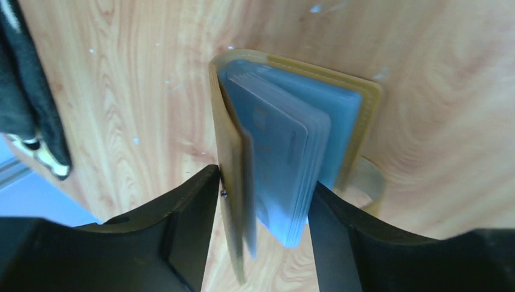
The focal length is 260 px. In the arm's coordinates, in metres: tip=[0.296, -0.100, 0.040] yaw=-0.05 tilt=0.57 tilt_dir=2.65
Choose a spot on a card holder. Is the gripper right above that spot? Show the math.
Card holder: at (285, 140)
Spot straight below the gripper: (260, 181)
Gap right in the picture: about 0.018 m
Gap up in the picture: about 0.041 m
Picture right, in the arm's axes = (cos(yaw), sin(yaw)) = (cos(-0.05), sin(-0.05)) = (0.999, -0.050)
Picture up, in the arm's axes = (-sin(yaw), cos(yaw)) = (0.050, 0.999)
Move = gap right * picture right + gap up * picture up = 0.018 * (0.999, -0.050) + 0.041 * (0.050, 0.999) = (0.020, 0.040) m
New position = tip + move = (0.296, -0.100) + (0.020, 0.040) = (0.316, -0.060) m
Length of the move = sqrt(0.020^2 + 0.040^2) = 0.045 m
Lined up (within 0.02 m)? 0.045 >= 0.02, so no
